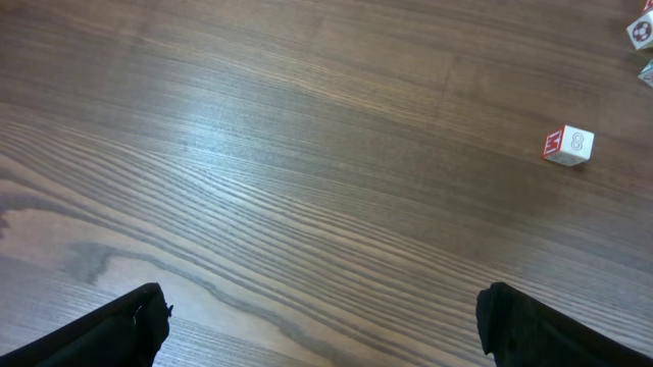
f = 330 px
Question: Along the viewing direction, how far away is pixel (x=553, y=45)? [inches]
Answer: 15.3 in

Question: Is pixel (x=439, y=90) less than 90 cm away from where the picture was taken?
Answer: yes

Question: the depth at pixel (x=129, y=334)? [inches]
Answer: 3.1 in

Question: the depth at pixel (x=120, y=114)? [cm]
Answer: 37.5 cm

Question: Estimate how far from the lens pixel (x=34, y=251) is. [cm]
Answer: 34.4 cm

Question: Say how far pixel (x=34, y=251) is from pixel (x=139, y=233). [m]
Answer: 0.111 m

